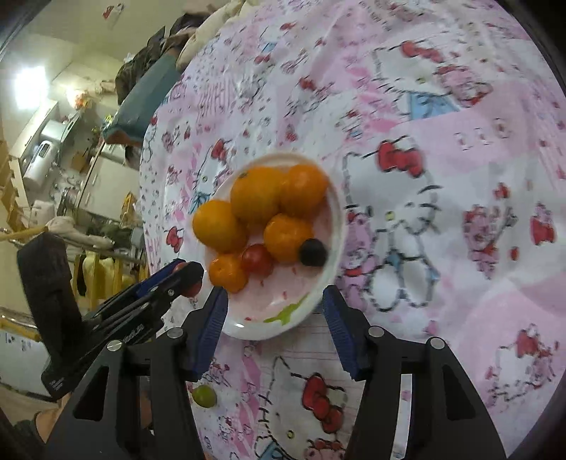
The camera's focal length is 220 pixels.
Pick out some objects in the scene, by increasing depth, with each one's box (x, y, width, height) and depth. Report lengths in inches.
orange fruit: [281, 164, 48, 54], 6.6 in
black round fruit: [299, 238, 29, 29], 6.6 in
red tomato: [172, 262, 30, 36], 7.2 in
orange fruit: [264, 214, 50, 49], 7.3 in
orange fruit: [230, 166, 54, 62], 7.7 in
green lime: [192, 385, 24, 23], 8.0 in
white plate: [198, 153, 149, 187], 8.1 in
red tomato: [241, 243, 33, 36], 8.3 in
orange fruit: [208, 254, 40, 39], 8.6 in
orange fruit: [192, 200, 56, 53], 8.6 in

